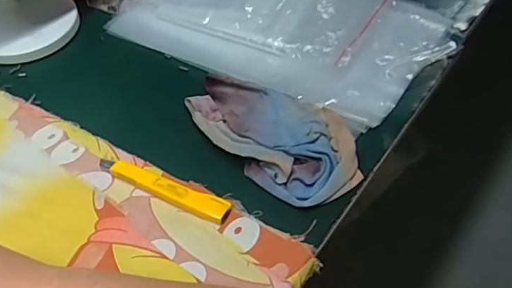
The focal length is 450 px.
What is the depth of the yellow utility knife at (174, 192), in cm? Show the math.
Edges: (99, 164), (228, 214)
Physical size across the view ~ 12.0 cm
Apparent size = sqrt((228 - 99)**2 + (214 - 164)**2) = 138 px
Distance = focal length * physical size / apparent size = 450 * 12.0 / 138 = 39.1 cm
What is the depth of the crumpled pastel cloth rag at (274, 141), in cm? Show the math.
Edges: (207, 76), (335, 199)
Physical size across the view ~ 16.5 cm
Apparent size = sqrt((335 - 207)**2 + (199 - 76)**2) = 178 px
Distance = focal length * physical size / apparent size = 450 * 16.5 / 178 = 41.7 cm
